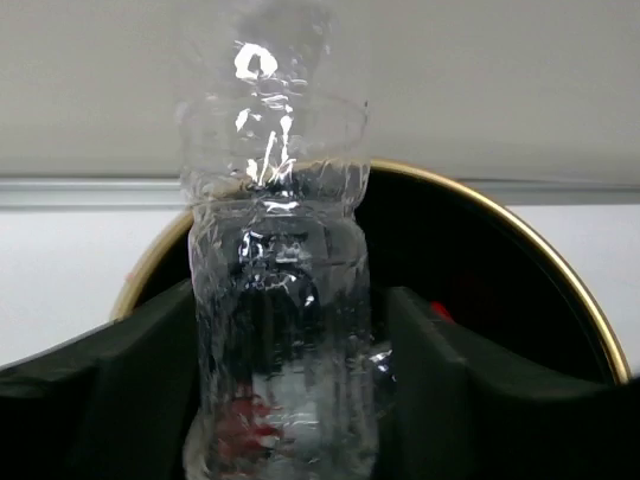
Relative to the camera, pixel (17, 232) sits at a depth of 18.4 inches.
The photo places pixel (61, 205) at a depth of 19.3 inches.
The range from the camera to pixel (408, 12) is 16.0 inches.
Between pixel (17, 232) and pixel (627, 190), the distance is 30.1 inches.
